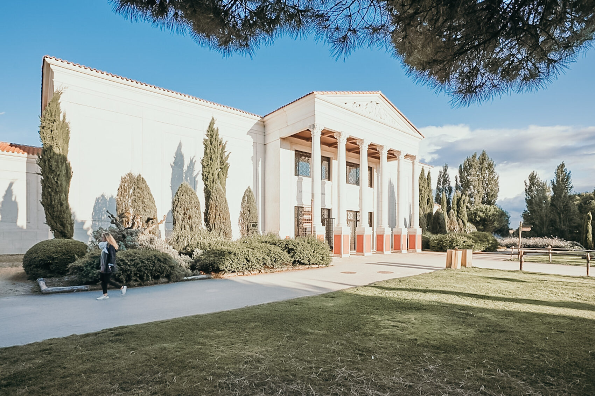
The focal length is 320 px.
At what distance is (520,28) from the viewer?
435 cm

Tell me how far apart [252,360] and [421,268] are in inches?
423

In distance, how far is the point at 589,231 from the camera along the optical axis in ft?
74.3

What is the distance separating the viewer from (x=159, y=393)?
9.18ft

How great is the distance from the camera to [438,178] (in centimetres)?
3903

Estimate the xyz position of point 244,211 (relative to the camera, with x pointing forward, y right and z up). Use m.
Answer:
(17.92, -2.97, -0.77)

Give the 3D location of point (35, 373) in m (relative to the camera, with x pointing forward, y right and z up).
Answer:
(3.17, -2.61, -1.75)

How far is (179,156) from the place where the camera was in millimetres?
16484

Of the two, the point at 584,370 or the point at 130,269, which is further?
the point at 130,269

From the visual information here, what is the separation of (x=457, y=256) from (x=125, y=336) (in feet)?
38.9

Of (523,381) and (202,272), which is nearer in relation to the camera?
(523,381)

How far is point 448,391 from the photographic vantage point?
9.36ft

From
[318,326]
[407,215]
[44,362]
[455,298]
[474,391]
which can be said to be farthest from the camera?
[407,215]

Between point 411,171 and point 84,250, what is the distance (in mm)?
23587

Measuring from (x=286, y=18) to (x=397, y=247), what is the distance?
1926cm

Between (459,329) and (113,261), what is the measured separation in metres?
7.30

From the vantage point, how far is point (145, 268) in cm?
868

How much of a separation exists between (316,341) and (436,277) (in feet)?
23.6

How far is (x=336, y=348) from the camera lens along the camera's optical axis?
3900 mm

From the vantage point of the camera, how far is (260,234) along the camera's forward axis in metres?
15.3

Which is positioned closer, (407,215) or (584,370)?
(584,370)

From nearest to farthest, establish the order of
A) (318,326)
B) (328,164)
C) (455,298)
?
(318,326) → (455,298) → (328,164)

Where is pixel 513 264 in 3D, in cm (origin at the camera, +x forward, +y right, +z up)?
(1458, 993, -306)
